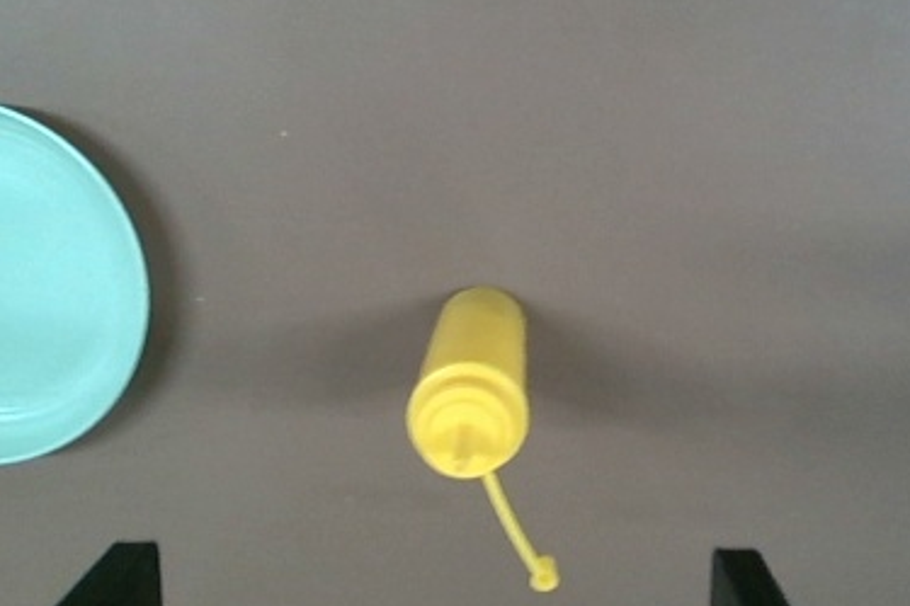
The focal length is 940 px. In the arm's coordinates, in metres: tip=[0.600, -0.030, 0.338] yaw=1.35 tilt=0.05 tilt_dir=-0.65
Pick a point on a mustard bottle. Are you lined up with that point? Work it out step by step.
Mustard bottle: at (471, 389)
Going straight down, the gripper lands at: (492, 235)
Offset right in the image ≈ -0.005 m
Offset up in the image ≈ -0.036 m
Image right, in the arm's axes = (cos(yaw), sin(yaw)) = (cos(1.35), sin(1.35)) = (0.219, 0.976)
Image up, in the arm's axes = (-sin(yaw), cos(yaw)) = (-0.976, 0.219)
Move = offset right × image right + offset up × image up = -0.005 × (0.219, 0.976) + (-0.036) × (-0.976, 0.219) = (0.034, -0.013) m
Target = tip + move = (0.600, -0.030) + (0.034, -0.013) = (0.634, -0.043) m
Distance to move = √(0.034² + (-0.013)²) = 0.036 m
Lined up (within 0.02 m)? 0.036 ≥ 0.02, so no
